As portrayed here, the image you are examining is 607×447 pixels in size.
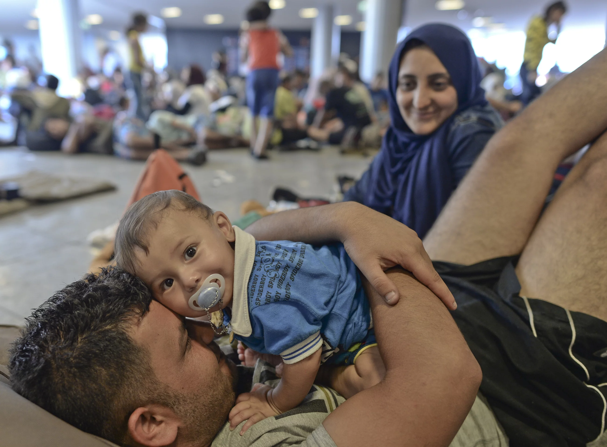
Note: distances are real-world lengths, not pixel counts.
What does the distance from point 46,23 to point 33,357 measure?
15320 mm

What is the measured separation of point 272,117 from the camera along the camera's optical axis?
6.54 metres

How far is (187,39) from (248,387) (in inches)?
946

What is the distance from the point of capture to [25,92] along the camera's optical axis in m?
6.82

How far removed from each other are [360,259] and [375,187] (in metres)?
1.42

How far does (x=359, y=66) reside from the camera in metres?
13.5

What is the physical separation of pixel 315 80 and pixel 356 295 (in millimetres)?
11471

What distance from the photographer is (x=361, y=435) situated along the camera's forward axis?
2.52ft

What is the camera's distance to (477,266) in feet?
4.36

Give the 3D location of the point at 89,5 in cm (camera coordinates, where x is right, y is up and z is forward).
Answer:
(-900, 920, 1705)

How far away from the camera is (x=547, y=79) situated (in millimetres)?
9422

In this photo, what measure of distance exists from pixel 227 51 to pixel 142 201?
23.1 metres

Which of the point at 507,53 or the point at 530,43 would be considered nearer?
the point at 530,43

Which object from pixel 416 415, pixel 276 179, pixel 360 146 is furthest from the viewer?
pixel 360 146

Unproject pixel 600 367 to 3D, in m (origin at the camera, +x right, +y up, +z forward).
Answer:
(0.77, -0.38, 1.05)

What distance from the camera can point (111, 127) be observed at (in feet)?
22.6

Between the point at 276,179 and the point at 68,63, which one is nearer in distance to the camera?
the point at 276,179

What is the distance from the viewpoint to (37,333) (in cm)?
84

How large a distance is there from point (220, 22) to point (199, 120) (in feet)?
49.1

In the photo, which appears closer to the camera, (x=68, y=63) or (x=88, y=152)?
(x=88, y=152)

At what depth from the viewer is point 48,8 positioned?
40.8 ft

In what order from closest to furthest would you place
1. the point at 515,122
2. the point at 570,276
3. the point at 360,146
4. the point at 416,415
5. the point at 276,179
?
the point at 416,415
the point at 570,276
the point at 515,122
the point at 276,179
the point at 360,146

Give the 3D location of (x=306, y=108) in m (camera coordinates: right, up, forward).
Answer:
(0.08, 3.03, 10.62)
